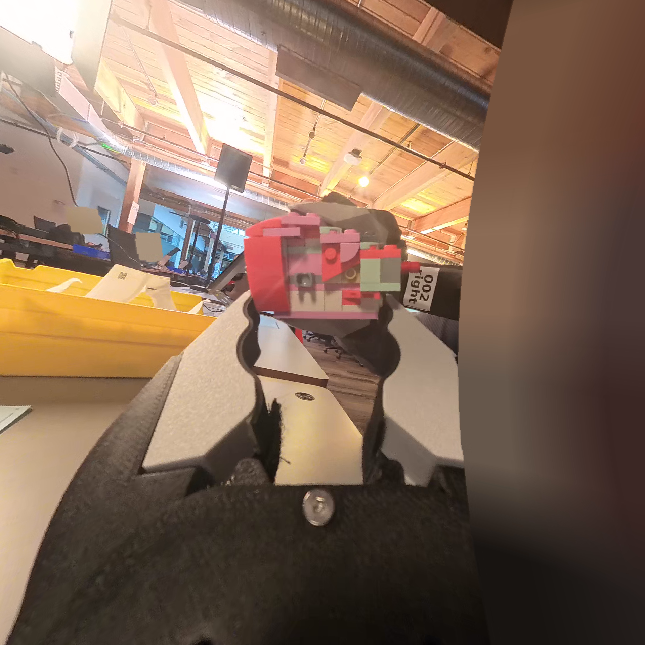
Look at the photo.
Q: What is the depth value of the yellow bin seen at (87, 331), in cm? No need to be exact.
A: 32 cm
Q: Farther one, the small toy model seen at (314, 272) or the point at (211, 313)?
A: the point at (211, 313)
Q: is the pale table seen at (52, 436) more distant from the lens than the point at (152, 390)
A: yes
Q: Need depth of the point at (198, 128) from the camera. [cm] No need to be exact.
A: 453 cm
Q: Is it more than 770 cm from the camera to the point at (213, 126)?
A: no
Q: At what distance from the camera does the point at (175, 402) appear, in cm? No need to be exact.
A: 7 cm
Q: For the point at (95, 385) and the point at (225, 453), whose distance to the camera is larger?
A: the point at (95, 385)
